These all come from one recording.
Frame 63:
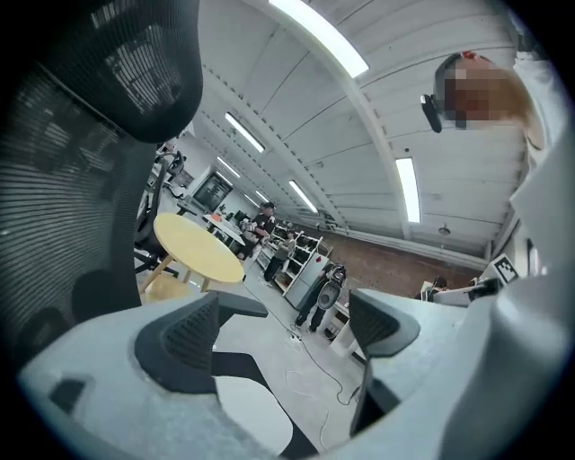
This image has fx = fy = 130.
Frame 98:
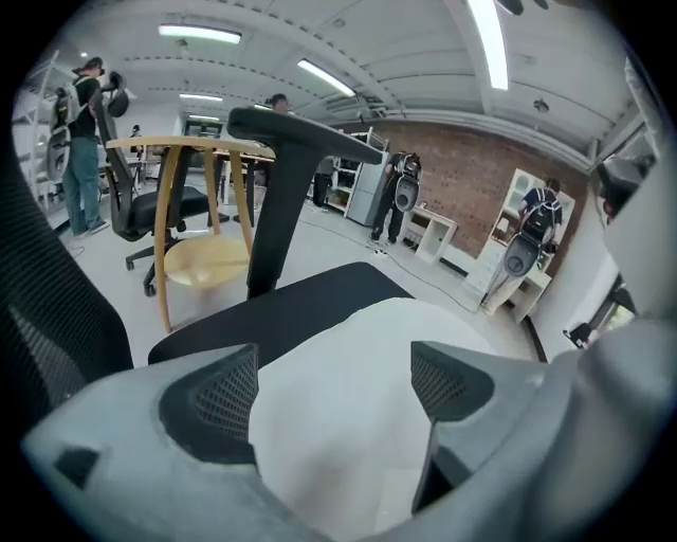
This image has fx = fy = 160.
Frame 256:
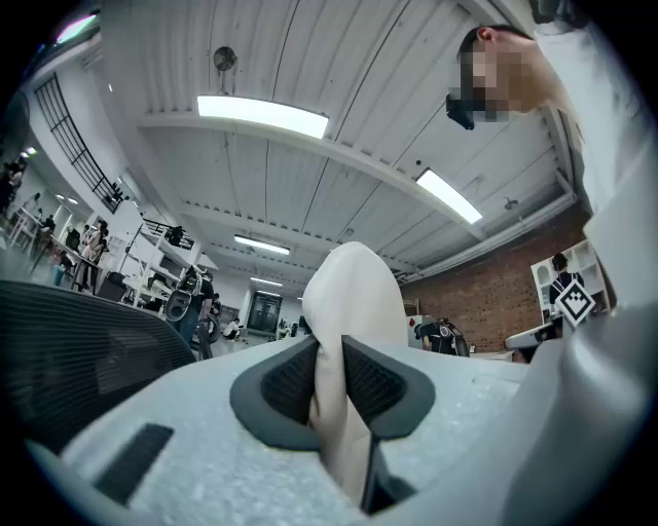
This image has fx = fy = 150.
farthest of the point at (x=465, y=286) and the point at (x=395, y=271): point at (x=395, y=271)
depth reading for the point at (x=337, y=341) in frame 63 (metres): 1.99
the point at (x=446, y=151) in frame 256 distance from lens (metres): 1.26
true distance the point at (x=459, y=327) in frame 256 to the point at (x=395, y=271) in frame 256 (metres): 2.11
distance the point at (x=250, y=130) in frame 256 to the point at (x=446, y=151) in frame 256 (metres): 2.08
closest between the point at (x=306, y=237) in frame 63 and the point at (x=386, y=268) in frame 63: point at (x=386, y=268) in frame 63
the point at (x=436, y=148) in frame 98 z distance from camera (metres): 2.35
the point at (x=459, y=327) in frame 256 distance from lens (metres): 2.38
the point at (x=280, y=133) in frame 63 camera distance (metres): 2.53
